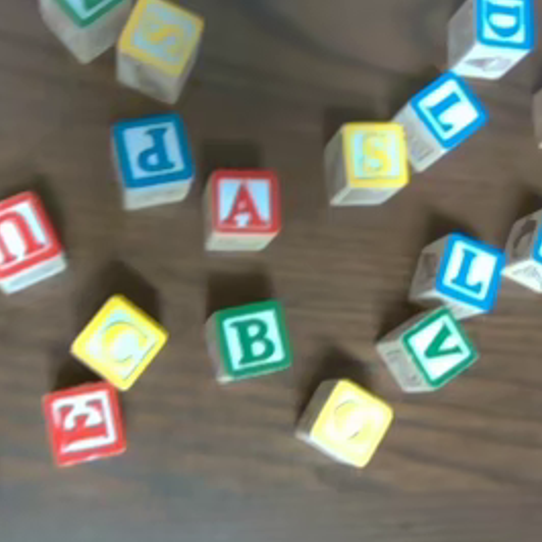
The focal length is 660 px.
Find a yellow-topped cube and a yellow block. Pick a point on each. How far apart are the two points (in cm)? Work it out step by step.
Yellow-topped cube: at (347, 420), depth: about 29.5 cm
Yellow block: at (119, 341), depth: about 27.8 cm
Gap across the image: about 10.4 cm
Depth gap = 29.5 - 27.8 = 1.7 cm
Straight-line distance = sqrt(gap across the image^2 + depth gap^2) = sqrt(10.4^2 + 1.7^2) = 10.5 cm
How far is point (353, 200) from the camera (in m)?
0.324
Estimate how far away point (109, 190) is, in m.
0.311
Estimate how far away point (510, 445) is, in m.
0.342
